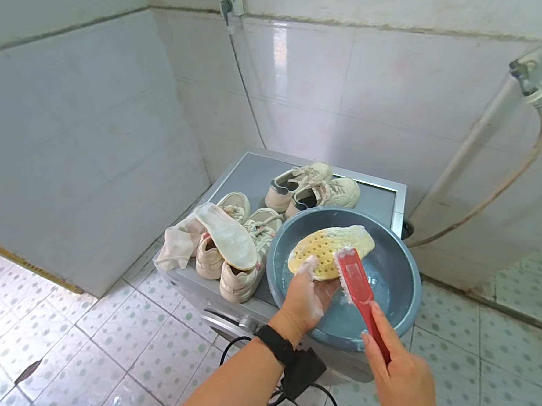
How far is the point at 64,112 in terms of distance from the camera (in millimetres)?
995

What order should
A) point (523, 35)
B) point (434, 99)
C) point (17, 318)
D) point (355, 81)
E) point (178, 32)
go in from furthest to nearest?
point (17, 318)
point (178, 32)
point (355, 81)
point (434, 99)
point (523, 35)

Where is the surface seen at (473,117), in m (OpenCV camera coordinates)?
(0.675, -0.285, 0.766)

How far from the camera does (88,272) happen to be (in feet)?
4.25

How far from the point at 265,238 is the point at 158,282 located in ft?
3.75

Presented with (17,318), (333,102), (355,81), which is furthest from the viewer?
(17,318)

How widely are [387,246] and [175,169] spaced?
4.661 ft

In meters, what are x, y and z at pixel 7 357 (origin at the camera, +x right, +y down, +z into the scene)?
(-1.334, 0.784, 1.162)

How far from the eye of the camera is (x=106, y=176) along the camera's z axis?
123.8cm

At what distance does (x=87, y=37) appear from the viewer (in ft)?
3.15

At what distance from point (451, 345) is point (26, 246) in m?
2.11

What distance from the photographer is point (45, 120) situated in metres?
0.95

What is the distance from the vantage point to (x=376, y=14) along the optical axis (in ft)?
2.39

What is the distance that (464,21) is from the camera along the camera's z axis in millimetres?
640

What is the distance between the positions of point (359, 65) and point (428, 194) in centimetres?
62.4

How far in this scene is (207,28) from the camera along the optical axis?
1056 mm

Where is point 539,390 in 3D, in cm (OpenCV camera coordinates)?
(123.2, 86.4, 105.4)

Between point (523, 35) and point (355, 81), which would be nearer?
point (523, 35)

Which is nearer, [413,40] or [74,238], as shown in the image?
[413,40]

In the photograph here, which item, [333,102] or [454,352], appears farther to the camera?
[454,352]

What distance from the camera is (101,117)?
1.12 metres

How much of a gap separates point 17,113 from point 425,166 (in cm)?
160.8

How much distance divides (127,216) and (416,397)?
1552 mm
